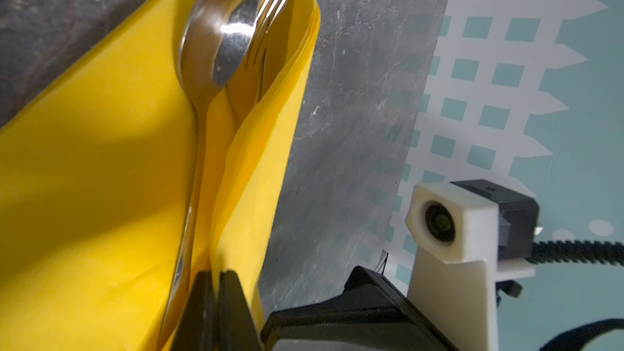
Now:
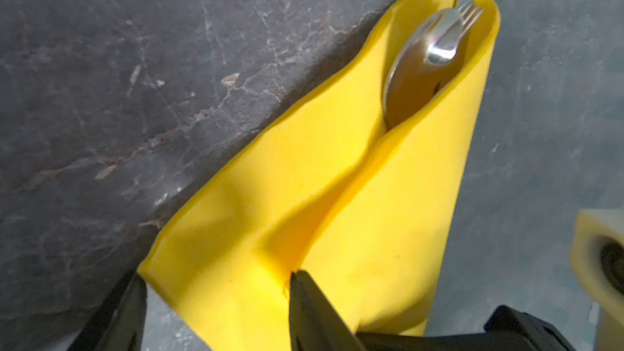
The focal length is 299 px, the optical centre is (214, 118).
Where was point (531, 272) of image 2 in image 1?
[348, 207]
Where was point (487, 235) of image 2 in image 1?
[311, 189]
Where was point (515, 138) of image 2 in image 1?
[333, 99]
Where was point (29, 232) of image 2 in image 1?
out of view
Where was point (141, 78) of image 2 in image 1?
out of view
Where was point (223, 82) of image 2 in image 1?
out of view
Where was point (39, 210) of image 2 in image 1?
out of view
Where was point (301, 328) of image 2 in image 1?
on the gripper
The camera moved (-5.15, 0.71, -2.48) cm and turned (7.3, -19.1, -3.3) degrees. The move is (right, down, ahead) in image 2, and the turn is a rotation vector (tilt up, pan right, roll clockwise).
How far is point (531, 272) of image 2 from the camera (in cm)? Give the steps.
Match in image 1: (348, 207)
Lens distortion: small, but non-square pixels can throw off triangulation
Depth by eye ≈ 26.5 cm
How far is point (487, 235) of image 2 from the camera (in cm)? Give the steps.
Match in image 1: (311, 189)
Lens distortion: small, but non-square pixels can throw off triangulation
Depth by eye ≈ 21.1 cm
